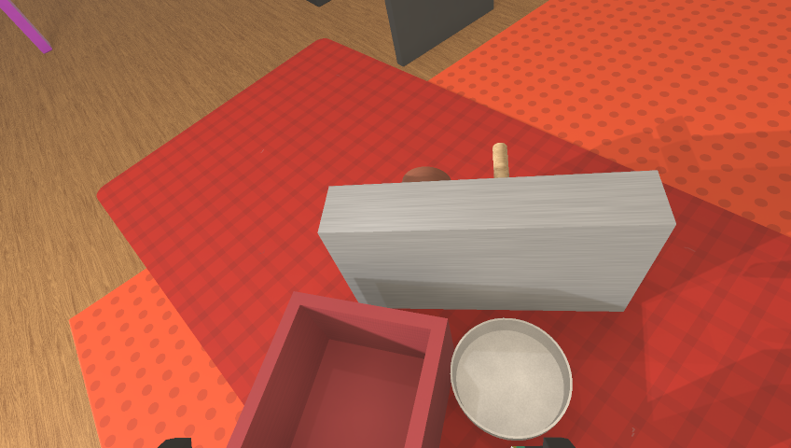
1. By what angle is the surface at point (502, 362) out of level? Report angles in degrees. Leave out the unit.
0
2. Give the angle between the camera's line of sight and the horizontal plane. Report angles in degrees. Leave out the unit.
53
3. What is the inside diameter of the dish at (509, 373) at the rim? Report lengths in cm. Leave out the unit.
5.9
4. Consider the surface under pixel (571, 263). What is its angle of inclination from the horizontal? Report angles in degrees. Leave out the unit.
90
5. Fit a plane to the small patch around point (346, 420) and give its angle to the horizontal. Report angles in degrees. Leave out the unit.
0
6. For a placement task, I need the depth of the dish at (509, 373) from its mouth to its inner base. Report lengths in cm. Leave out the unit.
1.3
